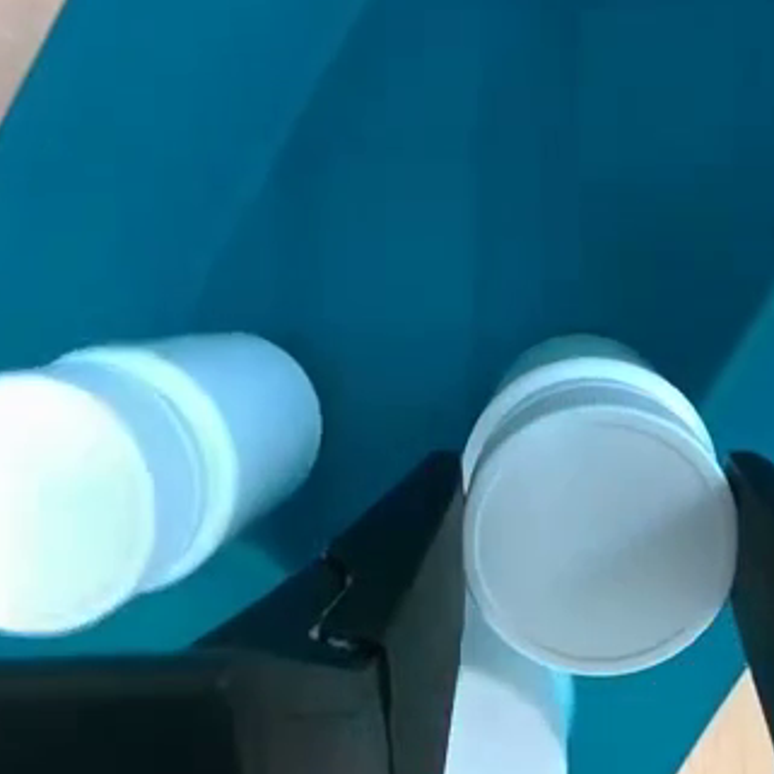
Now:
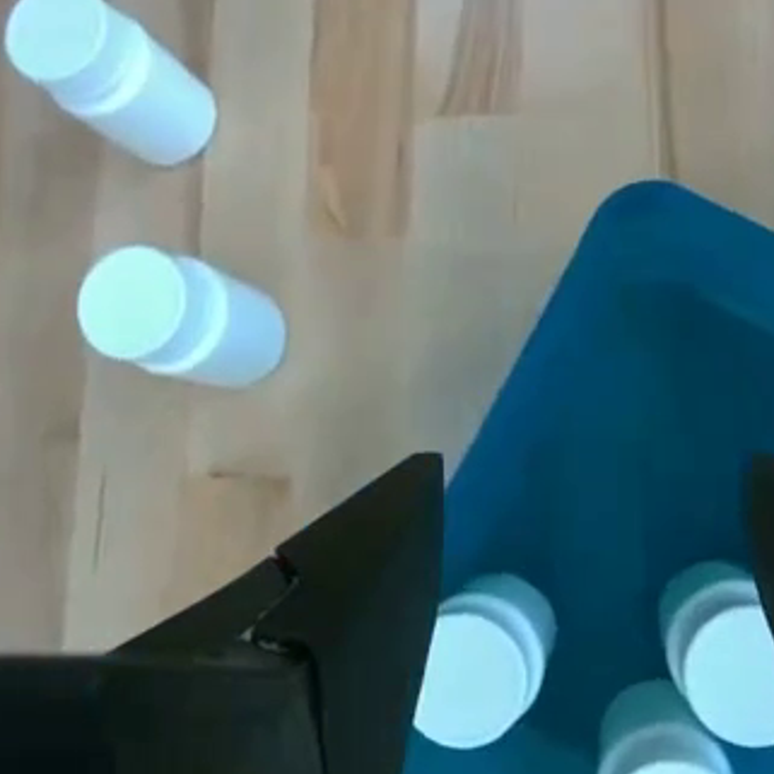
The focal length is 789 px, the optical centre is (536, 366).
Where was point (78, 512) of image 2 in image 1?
out of view
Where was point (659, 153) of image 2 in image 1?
out of view
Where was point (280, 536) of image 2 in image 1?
out of view
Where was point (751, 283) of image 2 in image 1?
out of view
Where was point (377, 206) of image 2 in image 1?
out of view
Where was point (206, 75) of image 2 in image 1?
out of view
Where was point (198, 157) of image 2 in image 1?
out of view
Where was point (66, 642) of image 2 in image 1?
out of view
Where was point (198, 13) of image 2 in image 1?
out of view
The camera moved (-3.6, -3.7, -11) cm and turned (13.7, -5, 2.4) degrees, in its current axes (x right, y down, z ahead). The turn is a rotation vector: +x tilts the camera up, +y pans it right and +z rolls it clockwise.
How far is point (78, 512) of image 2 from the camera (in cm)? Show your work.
Same point in image 1: out of view, so can't triangulate
Depth ≈ 30.4 cm
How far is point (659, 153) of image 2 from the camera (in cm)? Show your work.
Same point in image 1: out of view, so can't triangulate
Depth ≈ 30.0 cm
